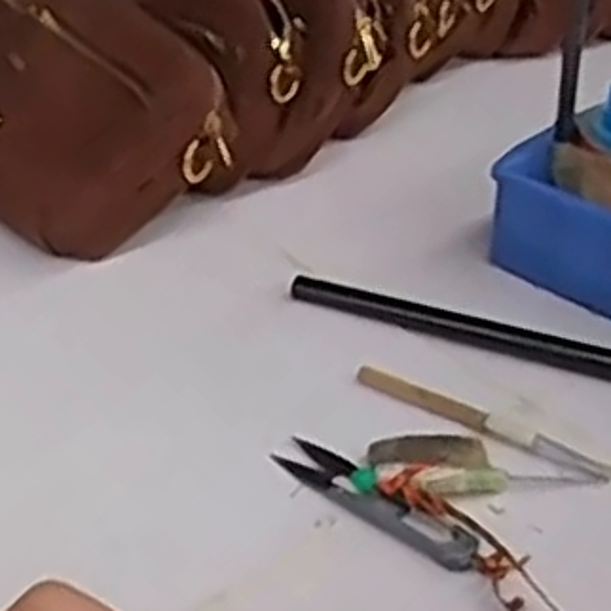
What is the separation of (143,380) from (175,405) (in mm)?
21

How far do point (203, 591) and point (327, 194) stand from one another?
31.1 centimetres

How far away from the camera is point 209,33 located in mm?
721

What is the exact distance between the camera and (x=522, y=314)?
2.252ft

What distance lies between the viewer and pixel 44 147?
68.5 centimetres

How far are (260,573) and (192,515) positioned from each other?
0.044m

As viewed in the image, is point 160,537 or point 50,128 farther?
point 50,128

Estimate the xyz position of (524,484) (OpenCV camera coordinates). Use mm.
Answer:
(97, 79, 548)

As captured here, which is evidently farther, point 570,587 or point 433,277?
point 433,277

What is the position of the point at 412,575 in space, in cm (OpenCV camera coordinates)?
(4.4, 10.9, 50.5)

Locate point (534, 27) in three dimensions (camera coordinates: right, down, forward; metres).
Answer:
(0.179, -0.218, 0.963)

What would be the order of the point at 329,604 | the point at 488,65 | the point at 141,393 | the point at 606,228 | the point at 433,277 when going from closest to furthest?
1. the point at 329,604
2. the point at 141,393
3. the point at 606,228
4. the point at 433,277
5. the point at 488,65

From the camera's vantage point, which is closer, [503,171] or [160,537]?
[160,537]

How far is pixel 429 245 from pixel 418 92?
0.221 meters

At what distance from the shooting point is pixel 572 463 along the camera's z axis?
562 mm

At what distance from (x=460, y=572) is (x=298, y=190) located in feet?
1.010

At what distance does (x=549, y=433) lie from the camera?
0.578 m

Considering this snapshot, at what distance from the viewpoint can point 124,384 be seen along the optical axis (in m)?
0.574

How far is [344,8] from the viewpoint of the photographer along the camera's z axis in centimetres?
75.2

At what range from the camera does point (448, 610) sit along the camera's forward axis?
1.606 feet

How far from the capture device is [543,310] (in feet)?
2.244

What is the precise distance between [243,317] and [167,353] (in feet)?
0.192

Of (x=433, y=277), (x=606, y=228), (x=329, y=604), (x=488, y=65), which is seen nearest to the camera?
(x=329, y=604)
